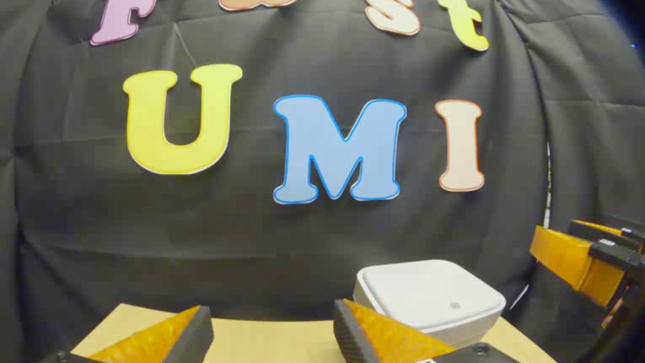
How far is pixel (318, 13) from where the picture was taken (cm)? Answer: It's 67.3 cm away.
What depth does the camera see pixel (99, 184) at (cm)? Answer: About 56.0 cm from the camera.
Give the depth of pixel (309, 302) relative to the camera. [cm] Answer: Close to 70.2 cm.
Is pixel (451, 139) nearer the camera than pixel (149, 152) is? Yes or no? Answer: no
What's the z-distance of pixel (103, 239) from the camera (cm)? Answer: It's 56.9 cm away.
Pixel (126, 205) from pixel (99, 184), distance (cm)? Answer: It comes to 11.3 cm.
What distance separates pixel (126, 205) from the camera (cm)? Answer: Depth: 58.7 cm.
